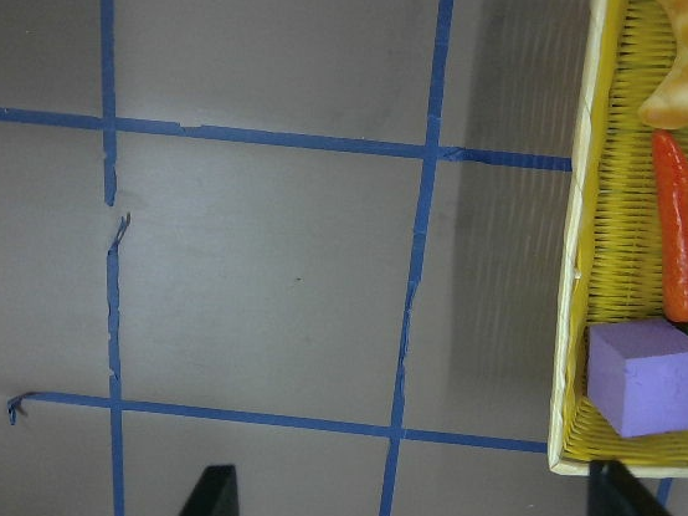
> the depth at the point at (x=251, y=158)? Reply in plain English.
From the viewpoint of this photo, the point at (x=251, y=158) is 44.2 centimeters away.
> The basket at pixel (x=583, y=279): less than 20 centimeters from camera? (yes/no)
no
> depth check: the point at (x=129, y=198) vs the point at (x=684, y=244), which is farther
Reply in plain English.
Seen from the camera, of the point at (x=129, y=198) and the point at (x=684, y=244) the further one is the point at (x=129, y=198).
> how far away is the point at (x=35, y=225) from the camera in this shot
Reply in plain English.
Seen from the camera, the point at (x=35, y=225) lies at a depth of 47.2 centimeters.
> Find the real distance, not the image one, between the basket at pixel (x=583, y=279) and the point at (x=662, y=6). Reply in plain English.
The basket at pixel (x=583, y=279) and the point at (x=662, y=6) are 19.1 centimeters apart.
> What's the depth to the point at (x=573, y=60)? Reply in plain English.
In this image, the depth of the point at (x=573, y=60) is roughly 40.2 centimeters.
> How far into the scene is the point at (x=662, y=6), counting from the camera? Reply in plain English.
The depth of the point at (x=662, y=6) is 37.6 centimeters.
